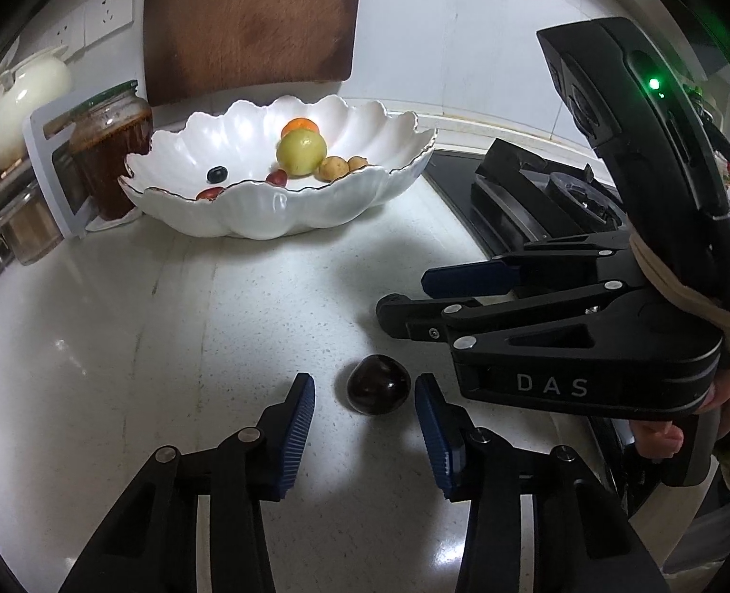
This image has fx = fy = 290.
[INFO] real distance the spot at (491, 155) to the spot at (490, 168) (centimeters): 1.6
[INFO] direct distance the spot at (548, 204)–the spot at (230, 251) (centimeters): 26.1
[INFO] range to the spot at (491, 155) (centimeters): 26.6
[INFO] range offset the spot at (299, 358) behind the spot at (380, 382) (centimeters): 2.7
